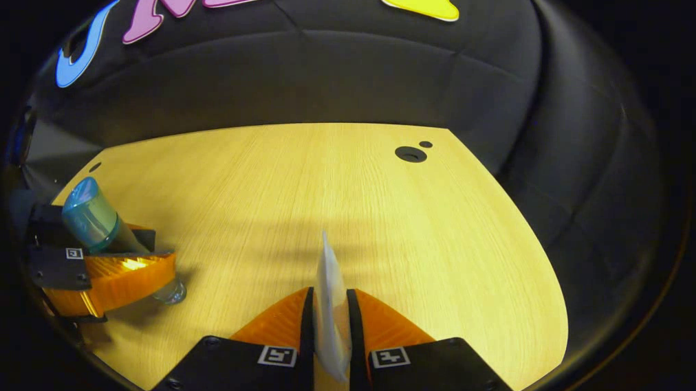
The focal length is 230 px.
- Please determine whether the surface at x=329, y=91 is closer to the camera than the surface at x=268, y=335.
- no
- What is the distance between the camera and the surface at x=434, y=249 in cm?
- 22.6 centimeters
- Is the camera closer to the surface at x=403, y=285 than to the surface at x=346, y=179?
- yes
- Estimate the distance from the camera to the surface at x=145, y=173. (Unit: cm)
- 30.7 centimeters
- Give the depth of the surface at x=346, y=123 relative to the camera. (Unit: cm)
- 46.2 centimeters
